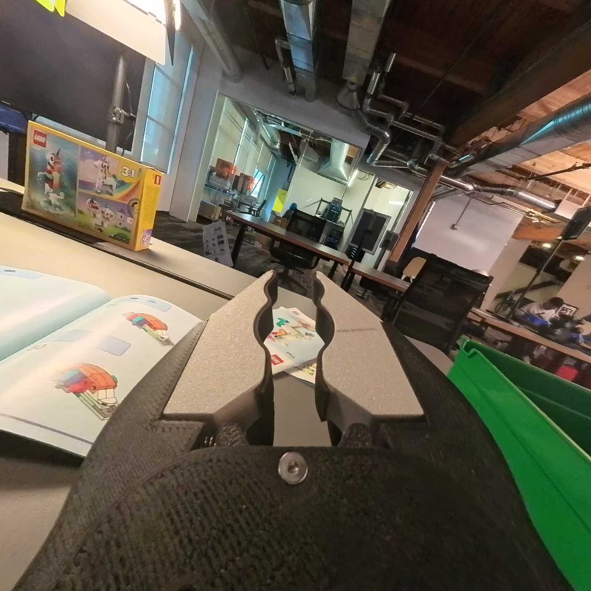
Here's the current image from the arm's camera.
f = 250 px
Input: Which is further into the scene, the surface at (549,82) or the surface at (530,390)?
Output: surface at (549,82)
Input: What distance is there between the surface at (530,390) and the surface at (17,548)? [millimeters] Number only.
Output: 378
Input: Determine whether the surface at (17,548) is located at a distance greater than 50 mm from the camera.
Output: Yes.
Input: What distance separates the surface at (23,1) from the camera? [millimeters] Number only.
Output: 1113
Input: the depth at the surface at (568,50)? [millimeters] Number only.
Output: 2148
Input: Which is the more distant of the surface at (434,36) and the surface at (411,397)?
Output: surface at (434,36)
